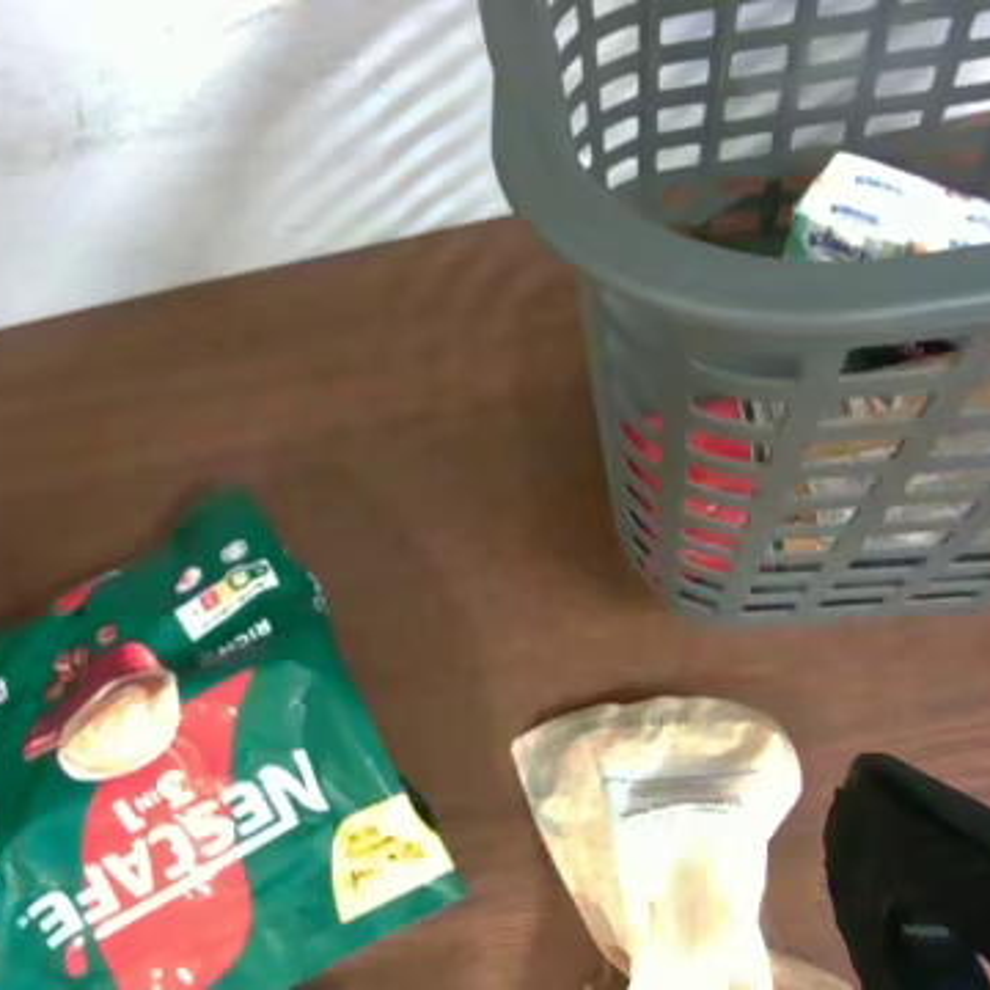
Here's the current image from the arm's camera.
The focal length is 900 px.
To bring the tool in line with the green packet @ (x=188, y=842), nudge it left.
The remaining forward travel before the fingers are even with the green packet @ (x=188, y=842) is 19.6 cm.
